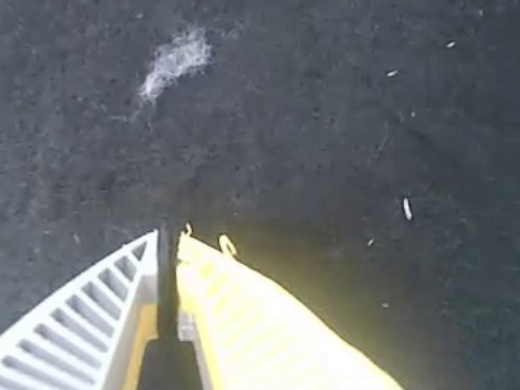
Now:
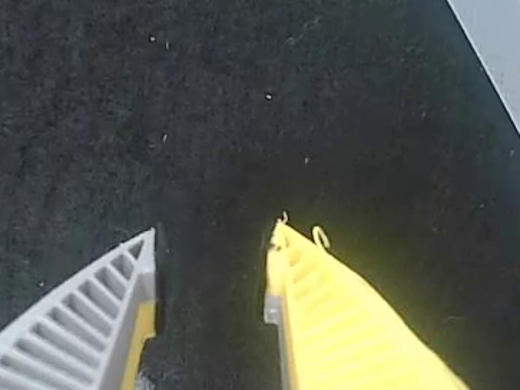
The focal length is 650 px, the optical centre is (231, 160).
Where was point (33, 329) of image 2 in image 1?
on the gripper
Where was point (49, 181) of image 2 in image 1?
out of view
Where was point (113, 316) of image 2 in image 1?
on the gripper
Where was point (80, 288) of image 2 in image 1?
on the gripper
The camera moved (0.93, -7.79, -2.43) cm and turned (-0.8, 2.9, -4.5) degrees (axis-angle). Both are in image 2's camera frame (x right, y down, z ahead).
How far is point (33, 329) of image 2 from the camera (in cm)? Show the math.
In image 1: it moves with the camera, so can't triangulate
Estimated depth ≈ 10.0 cm
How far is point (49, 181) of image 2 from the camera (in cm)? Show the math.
In image 1: out of view, so can't triangulate
Estimated depth ≈ 16.2 cm
